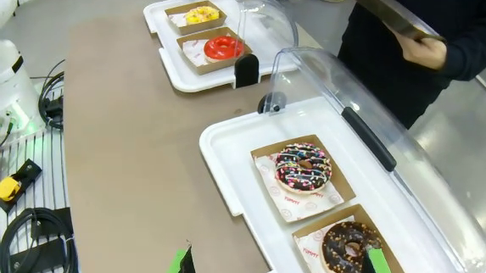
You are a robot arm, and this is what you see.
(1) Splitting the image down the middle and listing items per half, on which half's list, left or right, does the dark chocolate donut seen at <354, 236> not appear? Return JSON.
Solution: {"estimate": "left"}
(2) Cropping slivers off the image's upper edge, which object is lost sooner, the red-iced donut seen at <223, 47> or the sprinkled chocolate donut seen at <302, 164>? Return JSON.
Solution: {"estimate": "the red-iced donut"}
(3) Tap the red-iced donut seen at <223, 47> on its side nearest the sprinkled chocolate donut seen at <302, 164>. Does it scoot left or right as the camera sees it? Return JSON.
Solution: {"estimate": "left"}
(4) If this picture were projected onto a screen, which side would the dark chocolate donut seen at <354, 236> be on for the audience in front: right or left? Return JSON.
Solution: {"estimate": "right"}
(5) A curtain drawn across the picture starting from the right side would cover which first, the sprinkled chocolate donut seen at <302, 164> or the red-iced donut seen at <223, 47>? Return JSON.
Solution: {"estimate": "the sprinkled chocolate donut"}
